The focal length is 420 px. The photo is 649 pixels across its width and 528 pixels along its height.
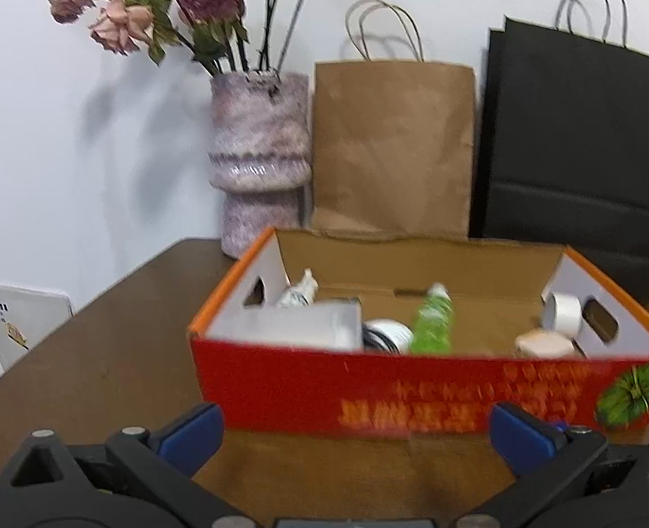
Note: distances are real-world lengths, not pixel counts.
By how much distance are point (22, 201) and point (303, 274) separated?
0.73 meters

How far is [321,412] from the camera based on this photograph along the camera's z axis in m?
0.24

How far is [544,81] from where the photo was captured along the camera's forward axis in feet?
1.31

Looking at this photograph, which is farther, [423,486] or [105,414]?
[105,414]

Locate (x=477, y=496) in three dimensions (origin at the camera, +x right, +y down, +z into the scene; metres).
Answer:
(0.086, 0.132, 0.199)

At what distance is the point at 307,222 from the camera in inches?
23.58

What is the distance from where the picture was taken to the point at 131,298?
44.4 centimetres

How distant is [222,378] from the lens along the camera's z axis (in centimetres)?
23.8

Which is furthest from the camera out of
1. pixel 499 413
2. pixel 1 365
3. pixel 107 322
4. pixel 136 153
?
pixel 1 365

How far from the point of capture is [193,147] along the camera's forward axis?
0.63 meters

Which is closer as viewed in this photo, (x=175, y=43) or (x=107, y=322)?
(x=107, y=322)

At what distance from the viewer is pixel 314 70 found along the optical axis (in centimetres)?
52.3

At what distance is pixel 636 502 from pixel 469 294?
1.350 feet

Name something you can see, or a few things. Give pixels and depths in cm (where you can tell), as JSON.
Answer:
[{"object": "brown wooden table", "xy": [97, 354], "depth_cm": 33.4}, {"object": "brown paper bag", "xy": [394, 147], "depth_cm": 50.6}, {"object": "black paper bag", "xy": [584, 141], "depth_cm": 40.7}, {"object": "plain white wall", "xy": [24, 97]}]

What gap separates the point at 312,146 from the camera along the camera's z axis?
1.806ft

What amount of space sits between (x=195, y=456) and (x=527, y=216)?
0.45 meters

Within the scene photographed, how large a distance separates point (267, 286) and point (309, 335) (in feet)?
0.48

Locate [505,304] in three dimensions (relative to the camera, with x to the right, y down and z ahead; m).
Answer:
(0.201, 0.043, 0.433)
